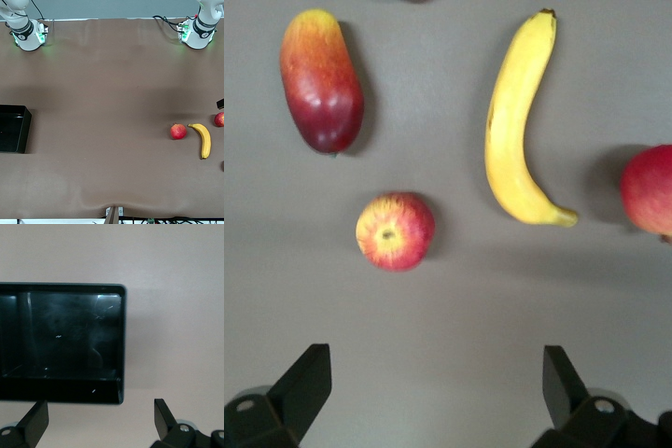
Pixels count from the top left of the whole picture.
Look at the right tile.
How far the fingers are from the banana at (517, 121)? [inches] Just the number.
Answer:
8.8
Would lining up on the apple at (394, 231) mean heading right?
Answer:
No
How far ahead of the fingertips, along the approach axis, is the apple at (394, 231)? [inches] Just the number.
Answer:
6.4
